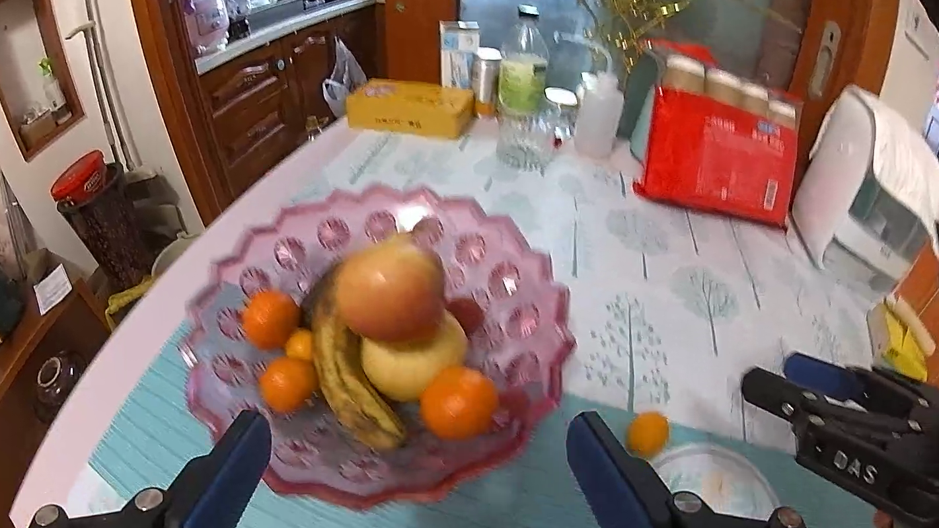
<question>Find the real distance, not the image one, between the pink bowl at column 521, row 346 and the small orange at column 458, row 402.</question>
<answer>8.0 cm</answer>
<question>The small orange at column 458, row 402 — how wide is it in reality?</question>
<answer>4.2 cm</answer>
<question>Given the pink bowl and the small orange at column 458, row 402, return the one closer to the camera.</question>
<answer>The small orange</answer>
